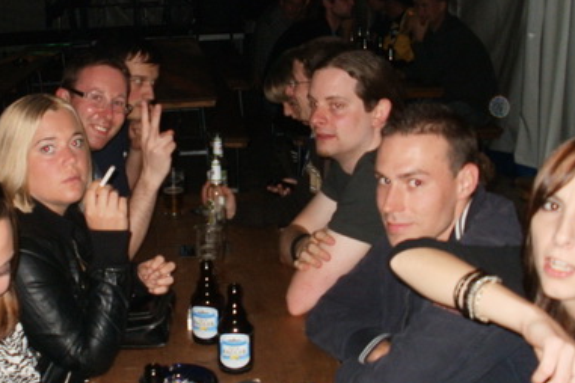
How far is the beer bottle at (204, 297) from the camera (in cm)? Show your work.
Opposite edges: (213, 261), (198, 343)
Physical size ~ 17.9 cm
Apparent size = sqrt((213 - 198)**2 + (343 - 261)**2) = 83 px
Focal length ~ 840 px
Depth = focal length * physical size / apparent size = 840 * 17.9 / 83 = 181.2 cm
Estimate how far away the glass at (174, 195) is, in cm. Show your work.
Opposite edges: (176, 168), (169, 215)
Physical size ~ 15.7 cm
Apparent size = sqrt((176 - 169)**2 + (215 - 168)**2) = 48 px
Depth = focal length * physical size / apparent size = 840 * 15.7 / 48 = 274.8 cm
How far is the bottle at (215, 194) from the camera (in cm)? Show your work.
Opposite edges: (214, 156), (215, 224)
Physical size ~ 21.0 cm
Apparent size = sqrt((215 - 214)**2 + (224 - 156)**2) = 68 px
Depth = focal length * physical size / apparent size = 840 * 21.0 / 68 = 259.4 cm
